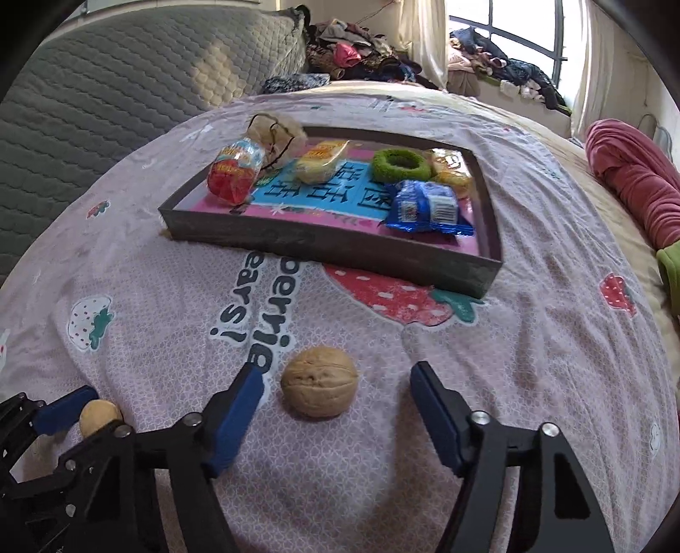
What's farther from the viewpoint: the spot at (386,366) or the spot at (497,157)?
the spot at (497,157)
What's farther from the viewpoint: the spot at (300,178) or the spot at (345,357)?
the spot at (300,178)
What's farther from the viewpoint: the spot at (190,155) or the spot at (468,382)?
the spot at (190,155)
